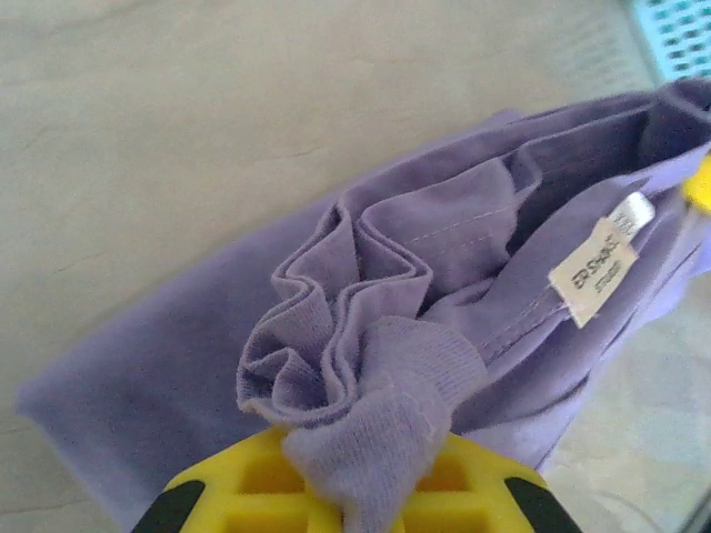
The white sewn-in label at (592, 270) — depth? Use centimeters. About 12.3 cm.
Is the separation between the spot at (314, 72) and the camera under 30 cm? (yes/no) Yes.
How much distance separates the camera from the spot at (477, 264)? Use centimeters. About 14.0 cm.
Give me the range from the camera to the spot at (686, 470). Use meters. About 0.419 m.
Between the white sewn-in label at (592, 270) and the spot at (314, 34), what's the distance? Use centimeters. About 15.5 cm.
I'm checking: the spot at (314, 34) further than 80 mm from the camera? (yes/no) Yes.
